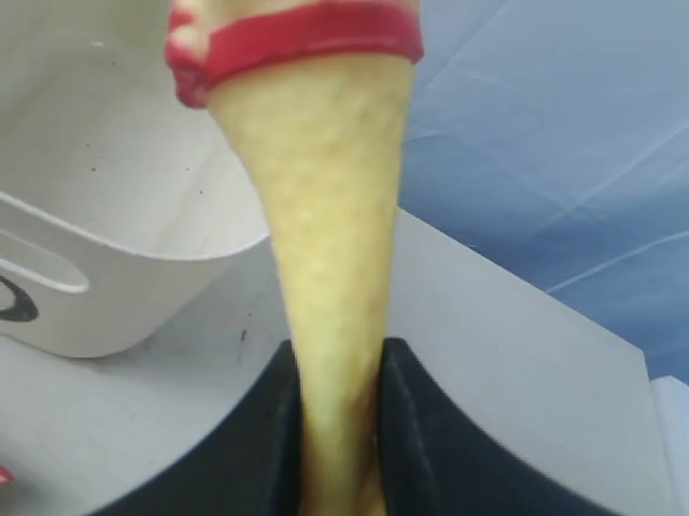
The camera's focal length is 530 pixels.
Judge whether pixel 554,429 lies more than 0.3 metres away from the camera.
yes
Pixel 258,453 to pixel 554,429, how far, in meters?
roughly 0.443 metres
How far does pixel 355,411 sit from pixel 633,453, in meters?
roughly 0.506 metres
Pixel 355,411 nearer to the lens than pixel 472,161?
yes
